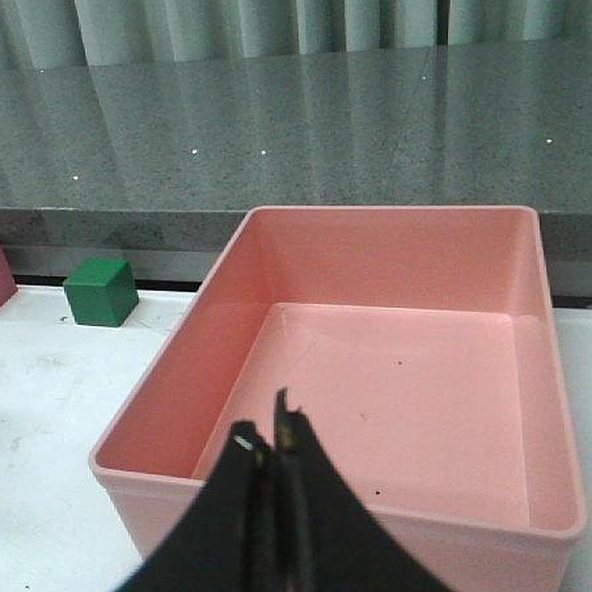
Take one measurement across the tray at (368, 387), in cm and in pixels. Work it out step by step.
Actual size ≈ 24.4 cm
Opposite edges: (117, 413), (570, 413)
Apparent size = 570 − 117 = 453 px
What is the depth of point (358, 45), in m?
1.106
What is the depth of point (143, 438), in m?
0.394
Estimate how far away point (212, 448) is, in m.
0.476
